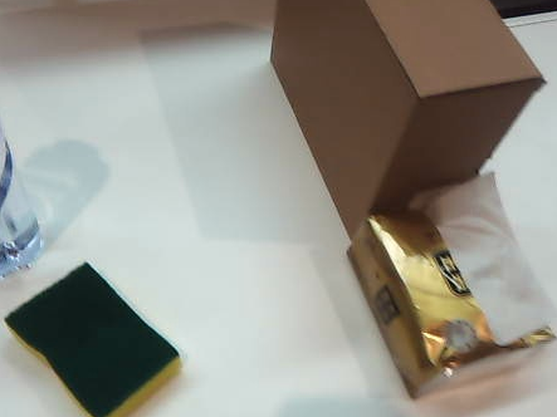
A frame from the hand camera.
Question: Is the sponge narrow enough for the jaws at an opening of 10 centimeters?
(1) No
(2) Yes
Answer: 2

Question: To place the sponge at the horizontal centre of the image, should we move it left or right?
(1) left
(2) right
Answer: 2

